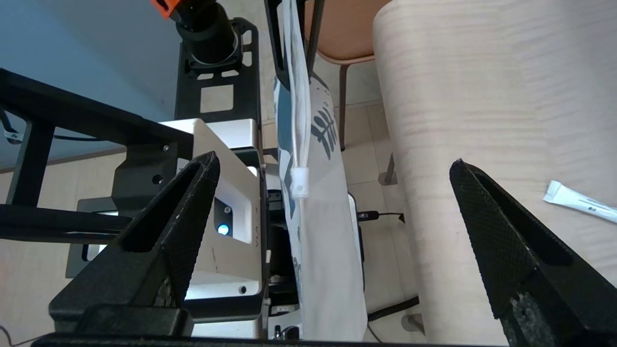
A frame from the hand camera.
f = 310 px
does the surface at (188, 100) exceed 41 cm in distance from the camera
Yes.
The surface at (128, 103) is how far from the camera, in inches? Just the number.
41.6
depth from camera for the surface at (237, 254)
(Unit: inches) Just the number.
14.8
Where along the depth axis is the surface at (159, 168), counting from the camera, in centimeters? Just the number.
25.1
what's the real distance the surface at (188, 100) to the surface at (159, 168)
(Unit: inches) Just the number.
14.9
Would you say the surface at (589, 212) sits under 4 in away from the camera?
No.
